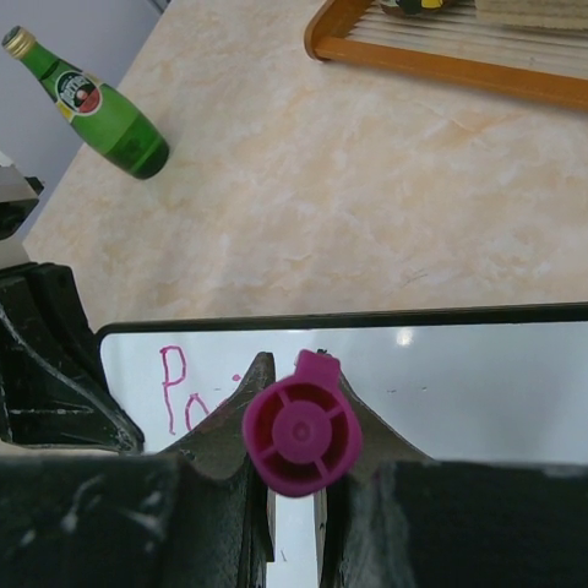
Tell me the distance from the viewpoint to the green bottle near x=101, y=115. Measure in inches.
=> approx. 19.7 in
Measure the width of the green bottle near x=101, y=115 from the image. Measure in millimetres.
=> approx. 52 mm
